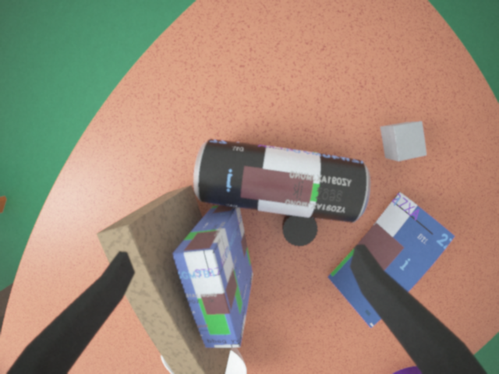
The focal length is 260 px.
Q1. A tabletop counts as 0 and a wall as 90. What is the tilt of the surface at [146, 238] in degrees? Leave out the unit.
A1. 90

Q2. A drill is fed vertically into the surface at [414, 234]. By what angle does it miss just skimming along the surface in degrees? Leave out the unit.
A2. 40

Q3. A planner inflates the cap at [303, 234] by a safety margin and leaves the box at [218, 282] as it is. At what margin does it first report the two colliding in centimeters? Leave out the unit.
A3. 3.7

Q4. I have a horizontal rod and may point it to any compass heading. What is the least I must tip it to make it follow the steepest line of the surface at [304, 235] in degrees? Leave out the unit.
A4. 0

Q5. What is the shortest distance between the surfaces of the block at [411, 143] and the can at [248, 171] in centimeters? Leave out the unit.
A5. 3.1

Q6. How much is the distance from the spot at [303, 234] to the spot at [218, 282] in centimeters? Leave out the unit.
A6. 10.8

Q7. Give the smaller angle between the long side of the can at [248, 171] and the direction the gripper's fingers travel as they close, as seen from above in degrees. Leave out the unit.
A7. 9

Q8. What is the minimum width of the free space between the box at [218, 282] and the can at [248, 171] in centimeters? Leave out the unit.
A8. 0.4

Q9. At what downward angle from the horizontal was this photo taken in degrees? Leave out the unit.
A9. 77

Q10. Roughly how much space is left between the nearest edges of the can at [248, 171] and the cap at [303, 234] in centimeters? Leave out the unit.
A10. 0.4

